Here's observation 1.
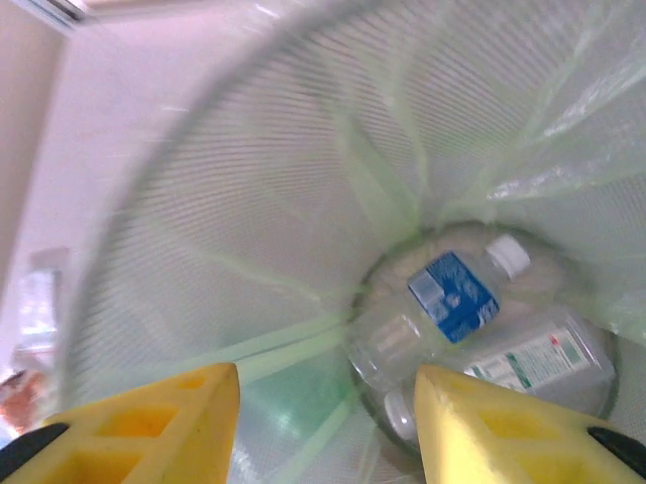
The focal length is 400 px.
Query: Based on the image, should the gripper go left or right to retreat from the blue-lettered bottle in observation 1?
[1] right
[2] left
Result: 2
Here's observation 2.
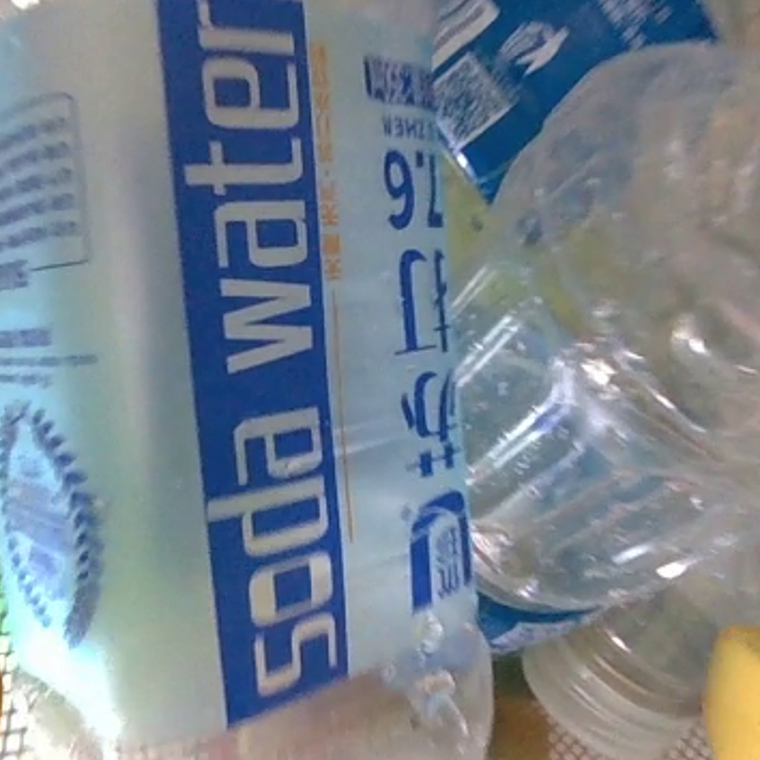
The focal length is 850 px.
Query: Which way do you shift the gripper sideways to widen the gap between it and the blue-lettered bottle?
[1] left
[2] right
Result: 2
